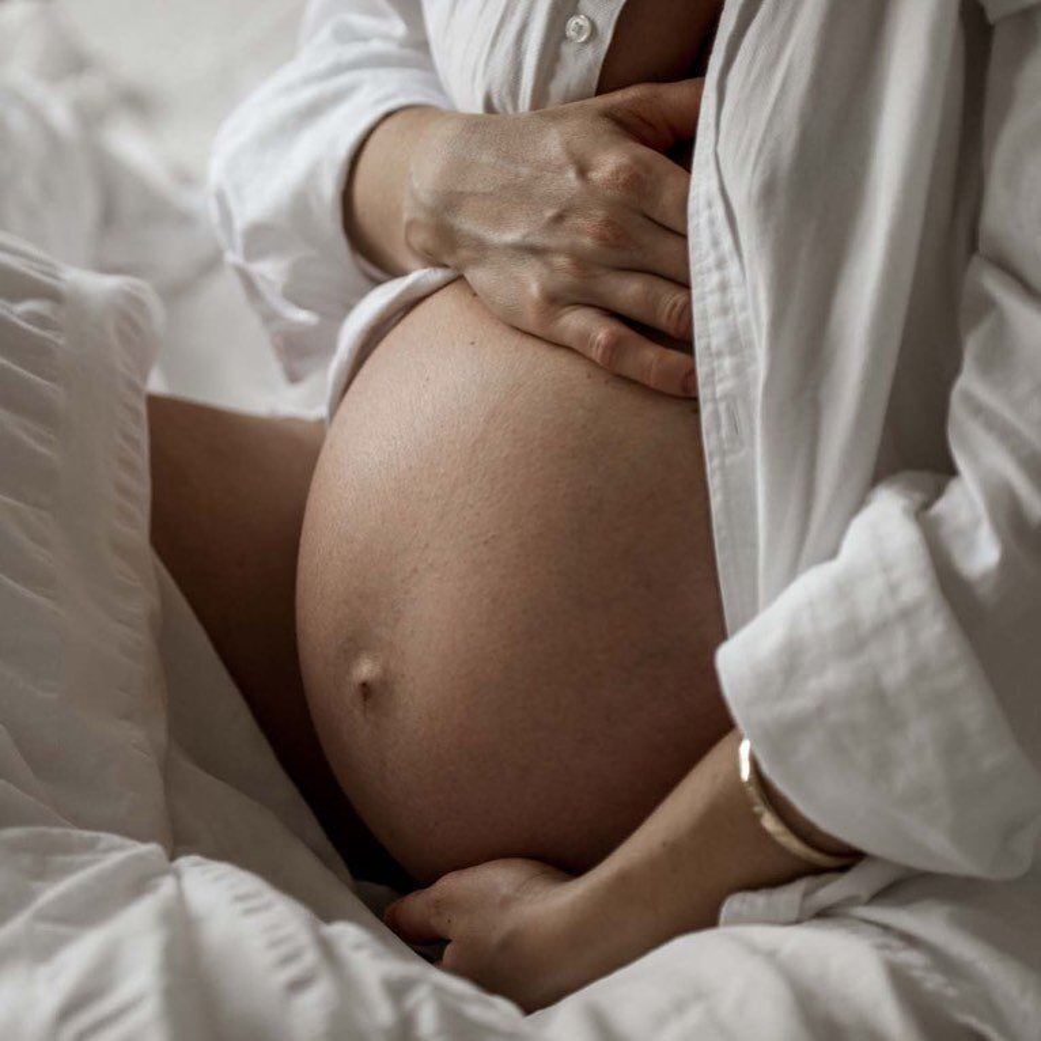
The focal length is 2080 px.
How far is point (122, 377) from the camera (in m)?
0.985
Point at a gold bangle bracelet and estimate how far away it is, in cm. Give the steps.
Pixel: (775, 818)
Edge pixels: (738, 745), (829, 869)
Size in pixels = √((829 - 738)² + (869 - 745)²) = 154 px
Physical size ≈ 5.9 cm
Distance from the camera = focal length · physical size / size in pixels = 2080 · 5.9 / 154 = 79.7 cm
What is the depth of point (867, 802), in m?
0.758
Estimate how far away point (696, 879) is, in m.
0.818
